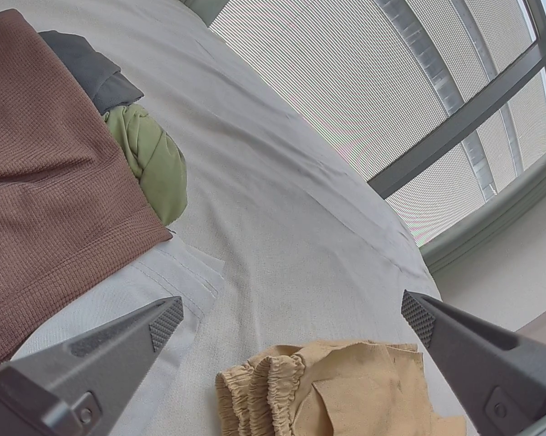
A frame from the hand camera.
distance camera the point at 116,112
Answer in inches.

roughly 7.2 in

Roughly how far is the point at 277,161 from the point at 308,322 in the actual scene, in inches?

roughly 12.9 in

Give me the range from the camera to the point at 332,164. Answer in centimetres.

roughly 88.4 cm

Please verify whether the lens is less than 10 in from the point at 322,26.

no

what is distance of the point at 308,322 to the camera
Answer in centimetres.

roughly 29.8 cm

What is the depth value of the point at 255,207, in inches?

roughly 13.8 in

